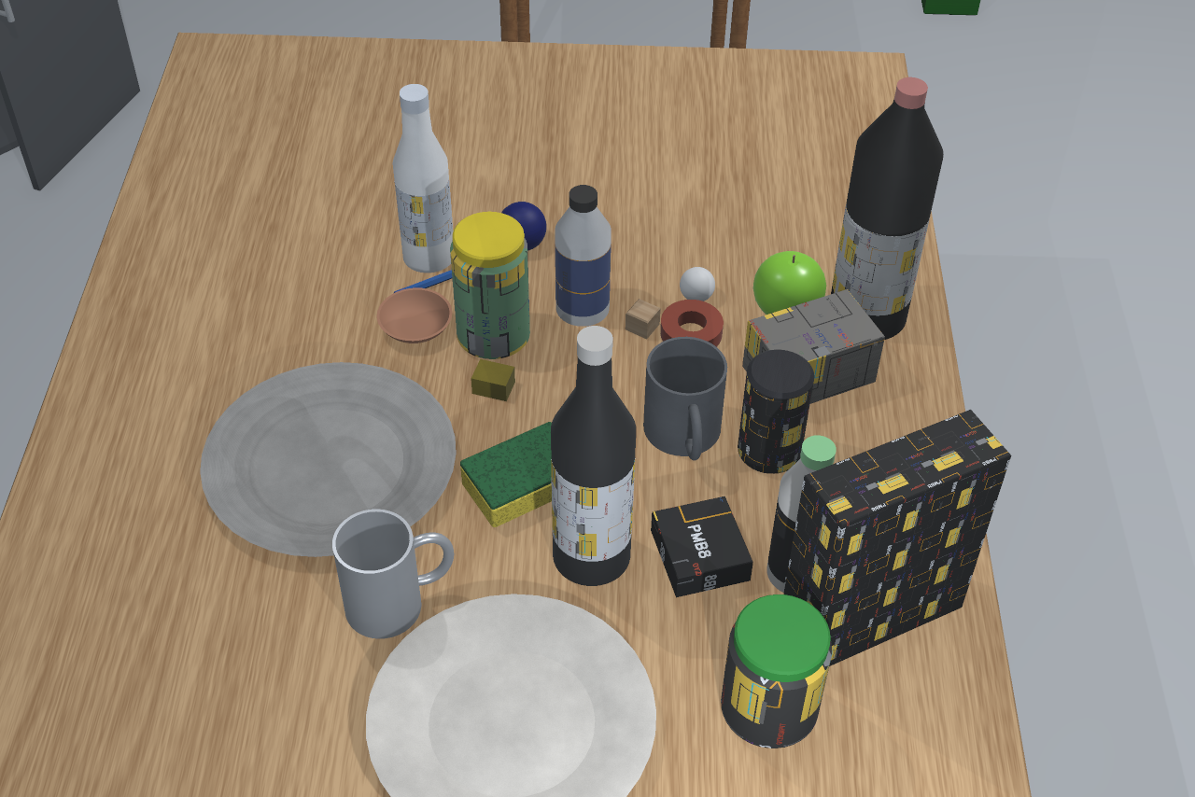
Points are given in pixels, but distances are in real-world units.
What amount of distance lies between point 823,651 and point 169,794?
574mm

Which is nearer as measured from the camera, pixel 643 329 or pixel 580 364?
pixel 580 364

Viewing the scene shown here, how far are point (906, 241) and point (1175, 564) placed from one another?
0.936 m

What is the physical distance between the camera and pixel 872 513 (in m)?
1.265

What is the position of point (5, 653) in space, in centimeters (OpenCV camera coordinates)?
(-54.6, 23.5, 142.8)

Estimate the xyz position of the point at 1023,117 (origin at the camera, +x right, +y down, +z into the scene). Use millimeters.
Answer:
(817, -540, 2972)

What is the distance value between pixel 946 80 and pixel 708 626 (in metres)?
1.890

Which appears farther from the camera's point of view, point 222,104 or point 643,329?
point 222,104

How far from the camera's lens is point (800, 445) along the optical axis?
1567 millimetres

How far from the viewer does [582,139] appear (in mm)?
1943

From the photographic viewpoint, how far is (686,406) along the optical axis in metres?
1.540

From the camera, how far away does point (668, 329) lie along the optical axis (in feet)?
5.555

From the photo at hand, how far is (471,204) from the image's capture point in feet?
6.094

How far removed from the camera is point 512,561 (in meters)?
1.505

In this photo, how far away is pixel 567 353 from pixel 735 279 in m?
0.225

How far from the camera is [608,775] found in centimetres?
133.9

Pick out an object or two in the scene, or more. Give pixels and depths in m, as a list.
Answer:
- can [775, 411]: 1.507 m
- cube [642, 318]: 1.692 m
